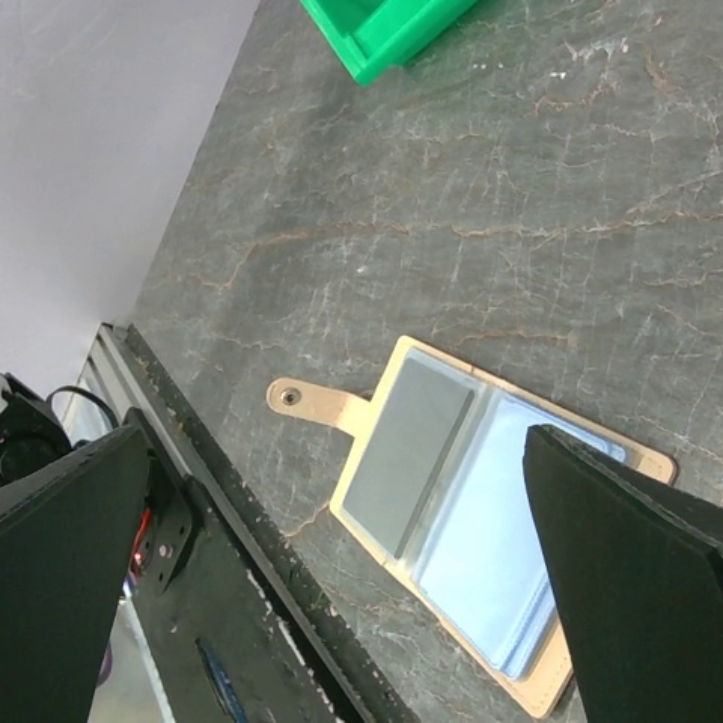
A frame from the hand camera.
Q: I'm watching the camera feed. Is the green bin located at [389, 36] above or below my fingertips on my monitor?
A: above
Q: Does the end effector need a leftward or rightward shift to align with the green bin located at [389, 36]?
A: right
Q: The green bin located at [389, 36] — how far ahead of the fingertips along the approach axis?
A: about 30.1 cm
